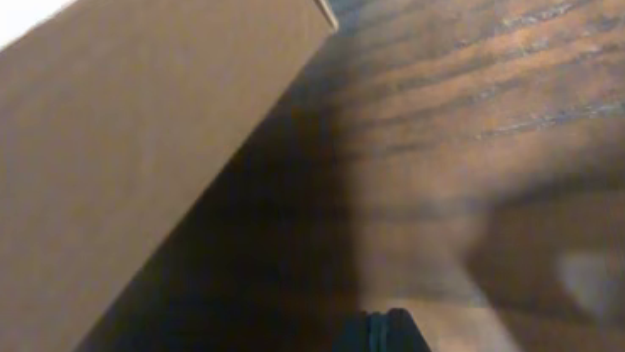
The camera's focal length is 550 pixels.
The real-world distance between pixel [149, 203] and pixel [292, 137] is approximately 70 mm.
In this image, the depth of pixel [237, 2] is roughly 118 mm.
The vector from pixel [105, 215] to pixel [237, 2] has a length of 52 mm.
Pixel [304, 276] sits 155 mm from the camera.
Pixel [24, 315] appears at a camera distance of 85 mm.
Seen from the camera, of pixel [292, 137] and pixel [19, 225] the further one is pixel [292, 137].
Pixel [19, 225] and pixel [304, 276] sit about 84 mm from each other.
